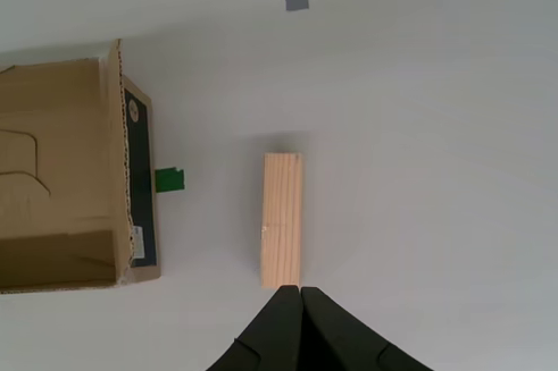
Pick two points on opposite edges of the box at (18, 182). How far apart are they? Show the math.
True size ≈ 23.5 cm
Edge pixels: (13, 66), (24, 291)
Size in the image = √((24 - 13)² + (291 - 66)²) = 225 px
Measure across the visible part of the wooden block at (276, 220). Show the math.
True size ≈ 3.4 cm
Edge pixels: (263, 220), (300, 221)
Size in the image = √((300 - 263)² + (221 - 220)²) = 37 px
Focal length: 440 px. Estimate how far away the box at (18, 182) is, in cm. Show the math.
Depth = focal length × true size / size in the image = 440 × 23.5 / 225 = 46.0 cm
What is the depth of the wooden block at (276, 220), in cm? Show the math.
Depth = focal length × true size / size in the image = 440 × 3.4 / 37 = 40.4 cm
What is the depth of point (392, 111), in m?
0.454
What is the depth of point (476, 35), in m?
0.447
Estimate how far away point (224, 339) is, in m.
0.465
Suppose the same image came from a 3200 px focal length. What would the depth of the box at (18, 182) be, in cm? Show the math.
Depth = focal length × true size / size in the image = 3200 × 23.5 / 225 = 334.2 cm
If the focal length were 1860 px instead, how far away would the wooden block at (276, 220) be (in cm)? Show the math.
Depth = focal length × true size / size in the image = 1860 × 3.4 / 37 = 170.9 cm
